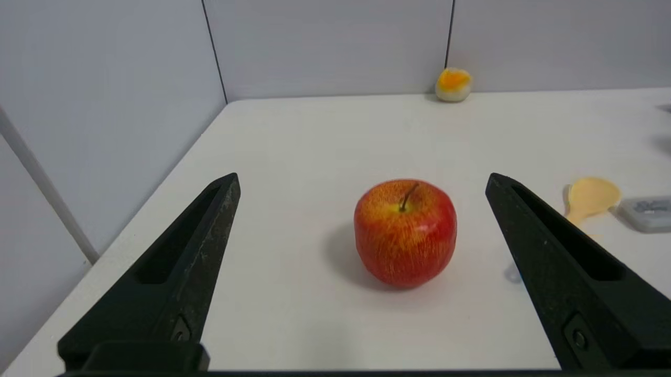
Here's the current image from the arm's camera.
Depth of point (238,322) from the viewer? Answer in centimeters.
24.9 cm
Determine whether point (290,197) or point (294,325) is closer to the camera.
point (294,325)
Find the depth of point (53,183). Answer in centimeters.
27.3 cm
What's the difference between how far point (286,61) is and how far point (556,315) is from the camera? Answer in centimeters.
52.3 cm
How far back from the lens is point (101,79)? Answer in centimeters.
32.9 cm
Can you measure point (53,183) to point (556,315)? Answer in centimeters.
34.4 cm
